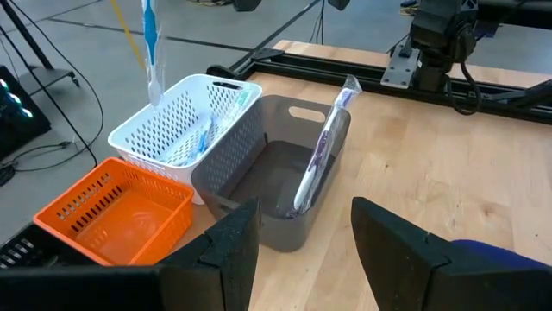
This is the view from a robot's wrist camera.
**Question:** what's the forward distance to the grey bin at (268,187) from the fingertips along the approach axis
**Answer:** 25.9 centimetres.

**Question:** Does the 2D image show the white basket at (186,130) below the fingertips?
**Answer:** No.

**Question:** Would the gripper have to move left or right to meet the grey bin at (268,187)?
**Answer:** Left.

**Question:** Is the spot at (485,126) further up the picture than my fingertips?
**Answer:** Yes.

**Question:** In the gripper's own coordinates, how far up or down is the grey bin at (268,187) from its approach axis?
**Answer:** Down: 11.6 centimetres.

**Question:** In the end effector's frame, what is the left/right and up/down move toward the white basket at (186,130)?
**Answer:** Left: 16.9 centimetres and down: 6.3 centimetres.

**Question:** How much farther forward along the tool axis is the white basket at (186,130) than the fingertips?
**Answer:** 37.2 centimetres.

